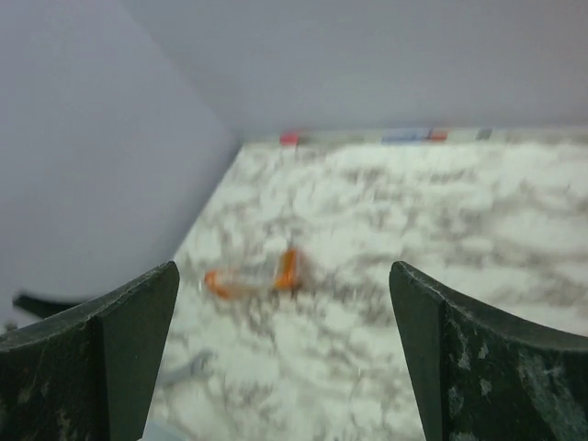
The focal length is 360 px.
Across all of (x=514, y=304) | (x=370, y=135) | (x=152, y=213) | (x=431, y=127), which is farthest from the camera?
(x=152, y=213)

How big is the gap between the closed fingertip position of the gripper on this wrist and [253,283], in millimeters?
448

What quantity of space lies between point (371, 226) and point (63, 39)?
2.128 ft

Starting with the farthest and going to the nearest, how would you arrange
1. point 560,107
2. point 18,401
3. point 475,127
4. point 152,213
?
point 152,213, point 475,127, point 560,107, point 18,401

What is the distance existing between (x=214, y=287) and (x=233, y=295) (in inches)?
1.54

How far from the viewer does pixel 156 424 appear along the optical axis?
1.841 ft

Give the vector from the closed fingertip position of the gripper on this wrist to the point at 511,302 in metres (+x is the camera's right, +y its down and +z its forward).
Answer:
(0.266, 0.077, 0.284)

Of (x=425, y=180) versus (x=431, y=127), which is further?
(x=431, y=127)

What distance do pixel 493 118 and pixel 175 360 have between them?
0.68 meters

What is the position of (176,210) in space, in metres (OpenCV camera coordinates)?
(-0.289, -0.030, 0.865)

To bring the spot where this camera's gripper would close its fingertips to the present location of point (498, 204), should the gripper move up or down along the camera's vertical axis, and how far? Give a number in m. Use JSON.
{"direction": "up", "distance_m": 0.046}

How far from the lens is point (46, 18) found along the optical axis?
0.62 m

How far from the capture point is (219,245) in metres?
0.76

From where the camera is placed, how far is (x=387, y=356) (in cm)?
46.9

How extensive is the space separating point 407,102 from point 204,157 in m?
0.51

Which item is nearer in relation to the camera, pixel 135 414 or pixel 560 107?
pixel 135 414

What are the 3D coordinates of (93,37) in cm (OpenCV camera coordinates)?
(-39.2, -35.8, 68.4)

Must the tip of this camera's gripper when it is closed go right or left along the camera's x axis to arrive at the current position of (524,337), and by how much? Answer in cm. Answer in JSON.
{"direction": "right", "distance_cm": 5.0}

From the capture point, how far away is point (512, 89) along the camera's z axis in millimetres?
522

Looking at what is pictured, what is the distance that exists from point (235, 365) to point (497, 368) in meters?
0.56

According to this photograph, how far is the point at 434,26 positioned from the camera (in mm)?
494

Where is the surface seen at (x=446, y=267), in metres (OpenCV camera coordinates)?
(0.206, 0.062, 0.497)

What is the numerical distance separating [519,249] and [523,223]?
4.0cm

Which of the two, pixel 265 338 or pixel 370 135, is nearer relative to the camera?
pixel 265 338

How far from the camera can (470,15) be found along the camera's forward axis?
460 millimetres

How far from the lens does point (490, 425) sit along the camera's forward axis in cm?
7.4

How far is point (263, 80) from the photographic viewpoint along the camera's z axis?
0.75 metres
